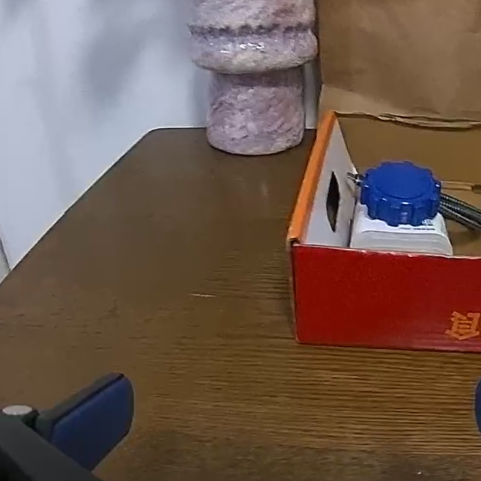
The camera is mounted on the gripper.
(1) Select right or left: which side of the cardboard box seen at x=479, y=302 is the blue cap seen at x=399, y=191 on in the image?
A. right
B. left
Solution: B
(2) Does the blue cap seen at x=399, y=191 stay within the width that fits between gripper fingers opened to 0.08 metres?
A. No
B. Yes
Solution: B
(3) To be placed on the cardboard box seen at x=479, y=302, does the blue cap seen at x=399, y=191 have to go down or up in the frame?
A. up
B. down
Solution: B
